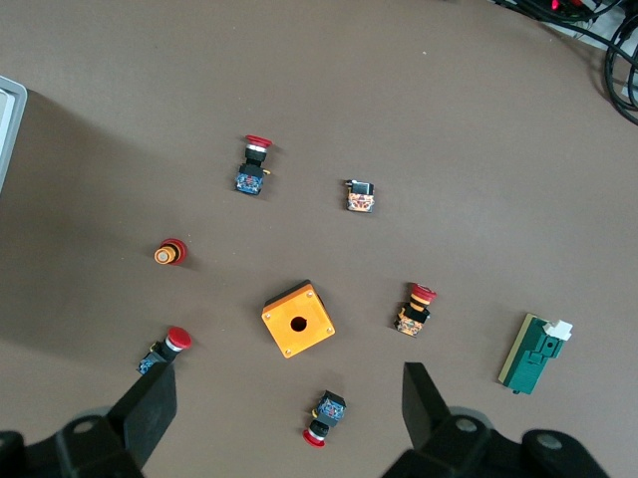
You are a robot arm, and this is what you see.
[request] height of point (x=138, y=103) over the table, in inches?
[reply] It's 0.0 inches up.
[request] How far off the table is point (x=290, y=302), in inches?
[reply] It's 2.5 inches up.
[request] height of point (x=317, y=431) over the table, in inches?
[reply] It's 1.0 inches up.
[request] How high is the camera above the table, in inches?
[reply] It's 22.6 inches up.
